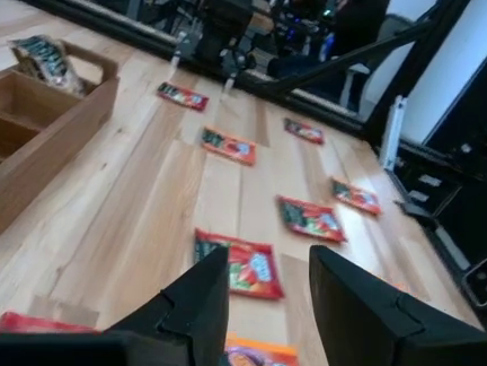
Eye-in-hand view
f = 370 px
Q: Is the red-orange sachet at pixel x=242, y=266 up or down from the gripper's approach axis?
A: Go down.
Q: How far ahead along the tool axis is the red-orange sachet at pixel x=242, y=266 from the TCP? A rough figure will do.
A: Around 17 centimetres forward.
